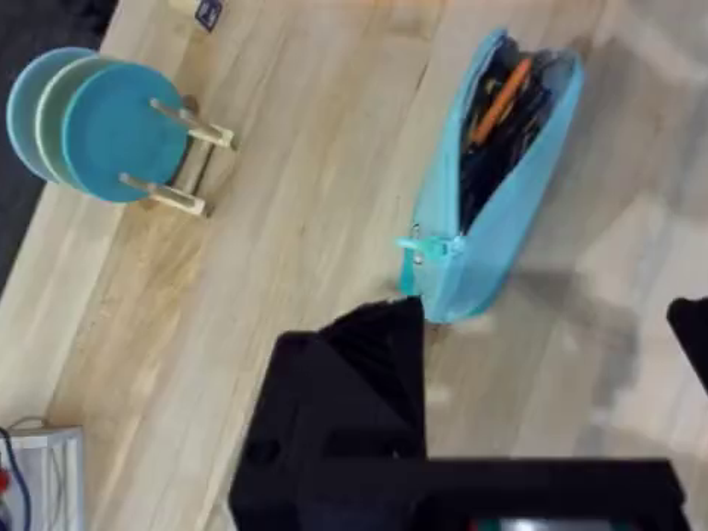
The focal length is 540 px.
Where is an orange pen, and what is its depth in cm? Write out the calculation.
Position in the image: (494, 112)
Edges: (474, 143), (530, 58)
Size in the image = sqrt((530 - 474)**2 + (143 - 58)**2) = 102 px
Real size ~ 8.2 cm
Distance = focal length * real size / size in the image = 540 * 8.2 / 102 = 43.4 cm
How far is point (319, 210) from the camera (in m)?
0.484
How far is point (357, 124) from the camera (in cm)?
48.8
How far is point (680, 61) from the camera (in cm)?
46.3
